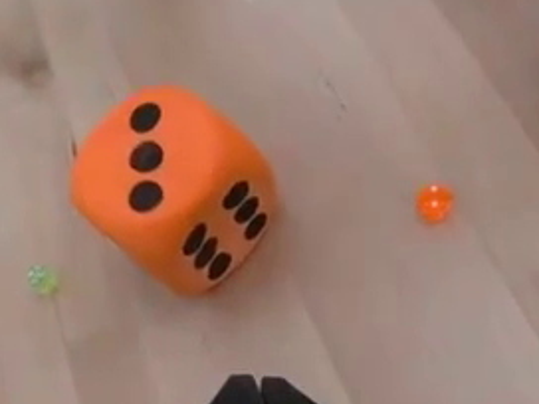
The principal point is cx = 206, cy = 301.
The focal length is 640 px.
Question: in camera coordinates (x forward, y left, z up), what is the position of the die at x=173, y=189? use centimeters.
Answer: [29.1, 1.4, 4.8]

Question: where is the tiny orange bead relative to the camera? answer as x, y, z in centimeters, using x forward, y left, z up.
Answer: [32.6, -11.7, 5.0]

